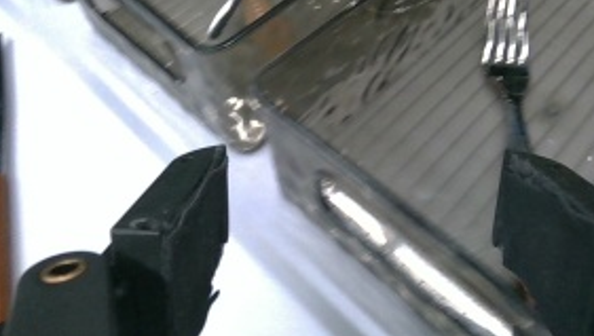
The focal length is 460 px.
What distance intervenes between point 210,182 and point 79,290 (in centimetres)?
3.0

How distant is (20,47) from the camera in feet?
0.947

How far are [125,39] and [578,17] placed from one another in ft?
0.844

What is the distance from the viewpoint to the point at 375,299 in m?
0.194

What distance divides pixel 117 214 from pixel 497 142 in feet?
0.617

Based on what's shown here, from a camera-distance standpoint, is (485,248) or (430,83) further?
(430,83)

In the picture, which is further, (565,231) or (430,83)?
(430,83)

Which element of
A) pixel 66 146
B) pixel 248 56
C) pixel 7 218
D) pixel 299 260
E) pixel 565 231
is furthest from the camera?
pixel 66 146

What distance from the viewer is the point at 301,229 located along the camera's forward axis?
0.211 m

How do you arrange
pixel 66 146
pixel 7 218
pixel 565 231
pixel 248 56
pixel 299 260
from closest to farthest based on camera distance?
pixel 565 231 → pixel 248 56 → pixel 299 260 → pixel 7 218 → pixel 66 146

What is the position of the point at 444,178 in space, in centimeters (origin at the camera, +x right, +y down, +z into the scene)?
(7.1, 0.5, 21.7)

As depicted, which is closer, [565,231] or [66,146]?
[565,231]

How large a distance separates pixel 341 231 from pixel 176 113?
0.390 ft

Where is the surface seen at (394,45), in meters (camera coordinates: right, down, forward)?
(0.049, -0.061, 0.225)

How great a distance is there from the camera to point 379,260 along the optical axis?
0.575ft

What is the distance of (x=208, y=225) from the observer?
87mm

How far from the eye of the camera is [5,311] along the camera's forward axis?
200mm

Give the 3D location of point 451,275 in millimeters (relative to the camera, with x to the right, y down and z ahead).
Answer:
(46, 32, 136)

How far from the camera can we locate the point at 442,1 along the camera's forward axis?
23.7 centimetres

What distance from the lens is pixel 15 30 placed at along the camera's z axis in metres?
0.297

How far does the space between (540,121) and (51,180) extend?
9.79 inches

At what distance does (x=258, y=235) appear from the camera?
0.695 ft

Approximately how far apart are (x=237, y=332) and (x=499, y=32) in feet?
0.699
